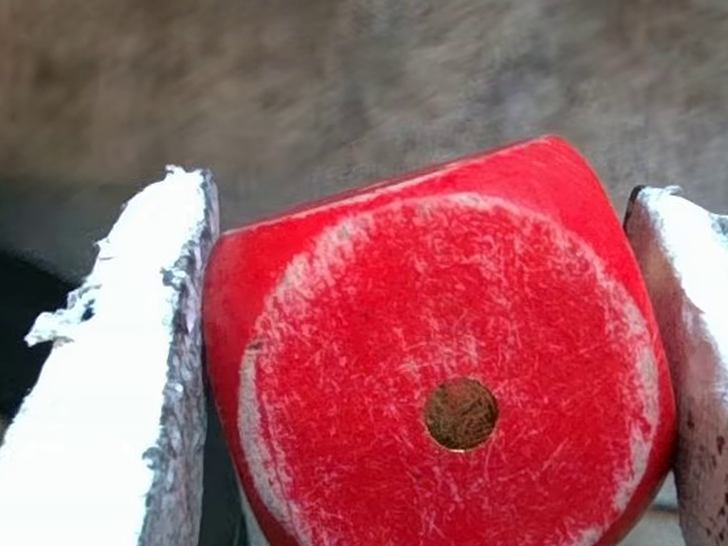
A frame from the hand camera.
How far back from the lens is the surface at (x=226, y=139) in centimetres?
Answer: ~53.3 cm
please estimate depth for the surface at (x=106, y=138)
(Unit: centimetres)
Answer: ~53.4 cm
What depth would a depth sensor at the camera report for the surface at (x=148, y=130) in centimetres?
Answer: ~53.2 cm
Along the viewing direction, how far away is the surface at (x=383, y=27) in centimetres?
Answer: ~50.2 cm
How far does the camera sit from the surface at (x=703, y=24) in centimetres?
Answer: ~49.8 cm
